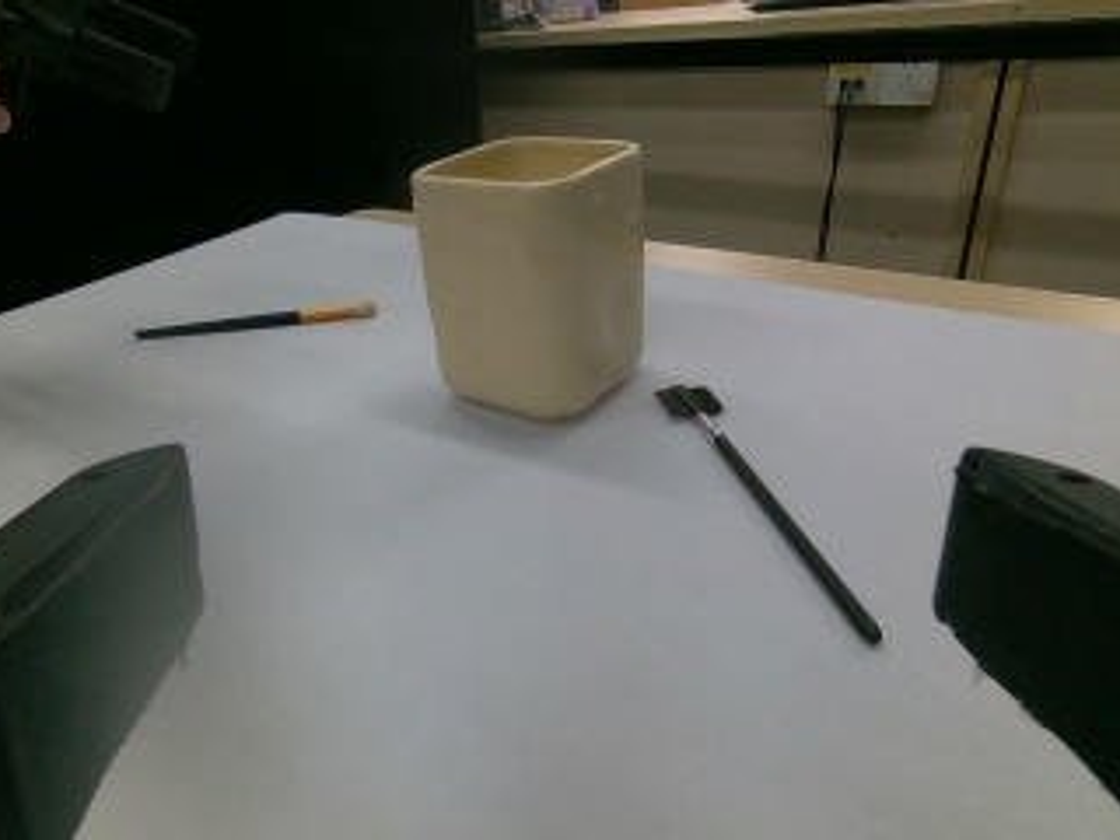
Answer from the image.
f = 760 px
Operator: I'm curious how wide the cup at (537, 278) is. Reply in plain English.
Robot: About 9.9 centimeters, judging by the image.
Operator: From the camera, how far is the black brush at (778, 516)? Reply in plain English.
Robot: The camera is 27.3 centimeters from the black brush at (778, 516).
